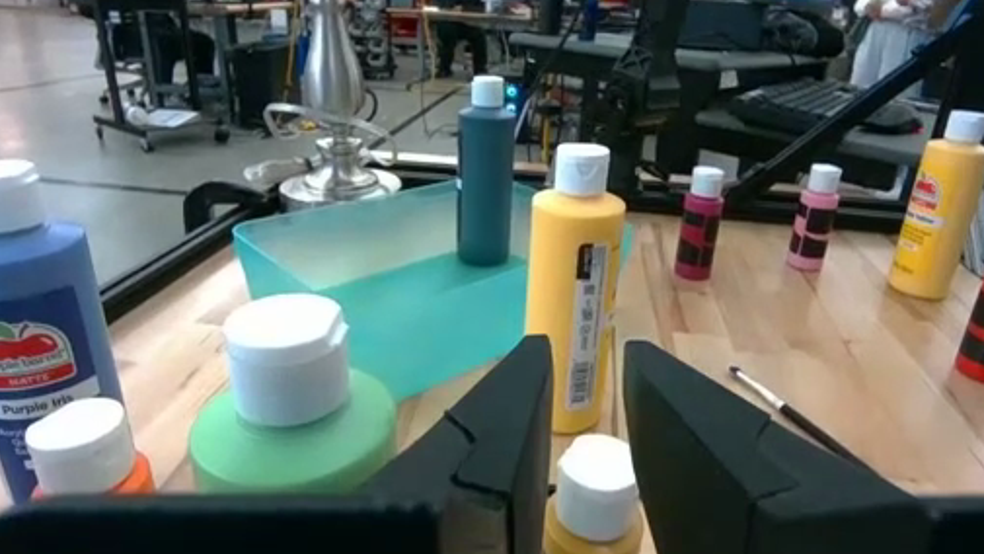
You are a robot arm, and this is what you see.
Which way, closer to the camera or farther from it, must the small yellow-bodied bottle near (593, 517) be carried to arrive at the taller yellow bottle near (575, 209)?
farther
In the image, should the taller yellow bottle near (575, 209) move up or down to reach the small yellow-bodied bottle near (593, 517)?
down
